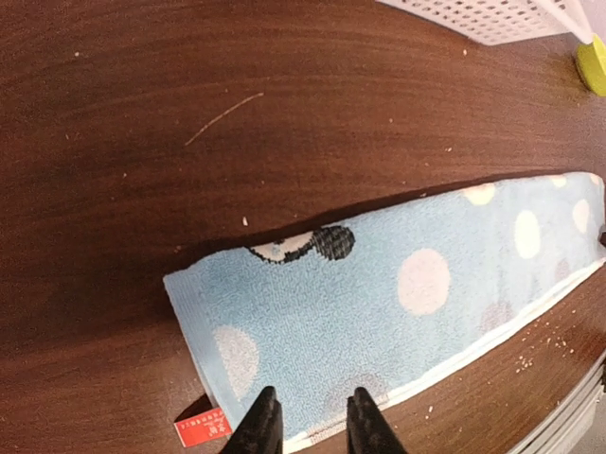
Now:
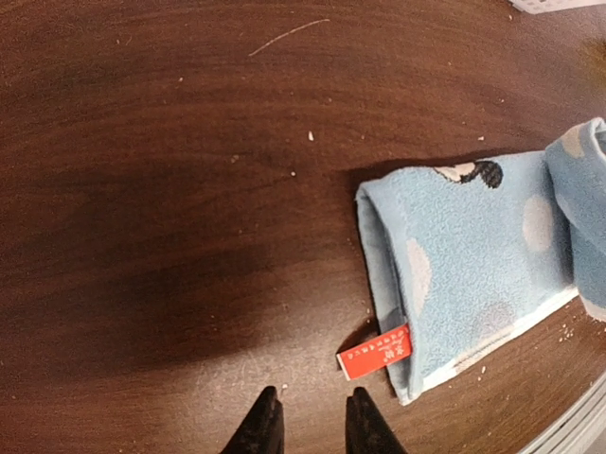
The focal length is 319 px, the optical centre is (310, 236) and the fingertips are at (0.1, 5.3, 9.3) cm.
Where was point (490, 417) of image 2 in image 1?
[442, 448]
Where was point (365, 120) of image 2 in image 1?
[297, 198]
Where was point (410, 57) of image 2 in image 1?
[347, 121]
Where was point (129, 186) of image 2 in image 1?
[91, 277]
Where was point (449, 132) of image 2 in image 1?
[387, 196]
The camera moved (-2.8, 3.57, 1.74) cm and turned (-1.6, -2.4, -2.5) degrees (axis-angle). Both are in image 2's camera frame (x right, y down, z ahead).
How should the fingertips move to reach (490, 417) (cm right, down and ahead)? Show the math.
Same point in image 1: (442, 448)
Lens distortion: too large to triangulate
Depth ≈ 19.6 cm
Right of the camera ≈ 14.1 cm
Down from the camera ≈ 14.3 cm
Offset = (right, down, depth) − fingertips = (14.1, 14.3, 19.6) − (0.1, 5.3, 9.3) = (14.0, 9.0, 10.3) cm
Between the fingers? no
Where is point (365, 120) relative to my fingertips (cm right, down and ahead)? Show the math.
Same point in image 1: (297, 198)
Lens distortion: too large to triangulate
Depth ≈ 16.2 cm
Right of the camera ≈ 2.9 cm
Down from the camera ≈ -6.2 cm
Offset = (right, down, depth) − fingertips = (2.9, -6.2, 16.2) − (0.1, 5.3, 9.3) = (2.8, -11.5, 6.9) cm
Between the fingers? no
